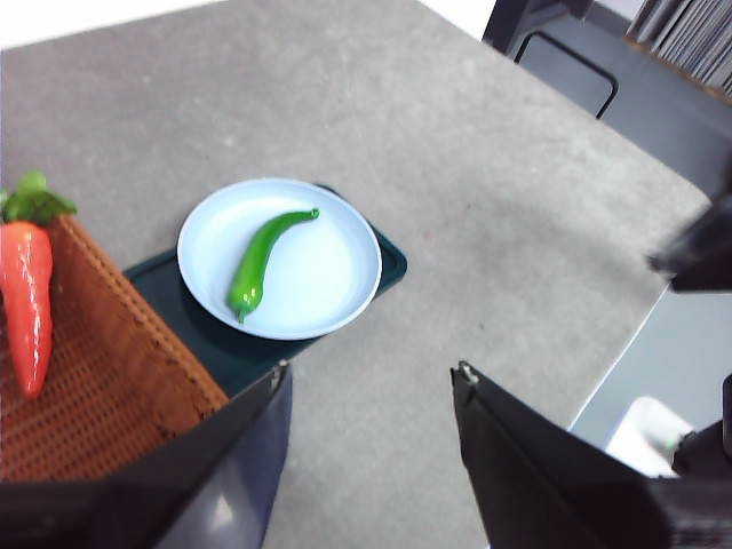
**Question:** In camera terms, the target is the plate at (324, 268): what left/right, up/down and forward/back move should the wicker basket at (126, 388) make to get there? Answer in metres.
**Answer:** 0.146 meters to the right, 0.098 meters up, 0.129 meters forward

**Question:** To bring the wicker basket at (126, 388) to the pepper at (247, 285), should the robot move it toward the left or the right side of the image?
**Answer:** right

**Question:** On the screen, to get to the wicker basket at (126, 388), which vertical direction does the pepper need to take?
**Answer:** down

